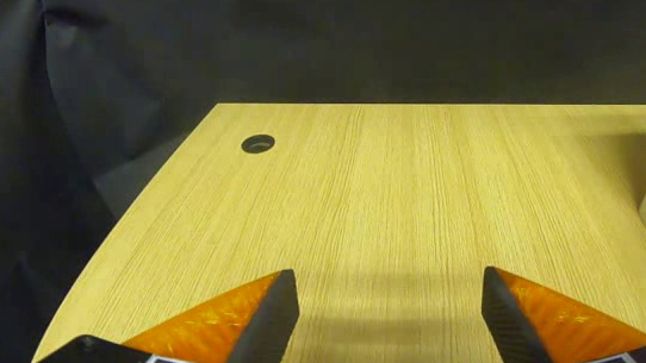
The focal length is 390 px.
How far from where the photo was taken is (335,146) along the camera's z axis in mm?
483

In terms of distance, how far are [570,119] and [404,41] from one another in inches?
11.01

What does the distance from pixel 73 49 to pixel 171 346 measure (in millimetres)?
640

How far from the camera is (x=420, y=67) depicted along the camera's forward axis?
0.50 m

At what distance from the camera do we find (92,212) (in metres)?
0.67

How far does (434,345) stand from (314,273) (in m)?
0.12

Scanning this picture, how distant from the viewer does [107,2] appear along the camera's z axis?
0.48 m

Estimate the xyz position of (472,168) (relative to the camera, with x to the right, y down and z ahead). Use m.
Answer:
(0.172, -0.014, 0.416)

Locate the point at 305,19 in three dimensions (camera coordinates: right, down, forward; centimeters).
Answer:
(-3.0, -24.8, 47.9)

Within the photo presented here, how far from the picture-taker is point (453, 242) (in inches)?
13.22

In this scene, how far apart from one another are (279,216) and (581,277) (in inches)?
11.71

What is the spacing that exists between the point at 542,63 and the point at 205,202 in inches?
19.49

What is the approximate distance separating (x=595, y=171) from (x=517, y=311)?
1.226 feet

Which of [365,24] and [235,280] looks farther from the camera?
[365,24]

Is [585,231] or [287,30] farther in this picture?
[287,30]

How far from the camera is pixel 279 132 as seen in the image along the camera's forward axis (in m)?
0.53

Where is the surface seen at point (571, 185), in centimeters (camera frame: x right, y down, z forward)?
(27.4, 1.5, 36.3)

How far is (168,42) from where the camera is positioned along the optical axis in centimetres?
53.1

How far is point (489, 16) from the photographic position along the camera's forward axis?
1.375ft

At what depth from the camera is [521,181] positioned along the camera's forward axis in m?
0.38
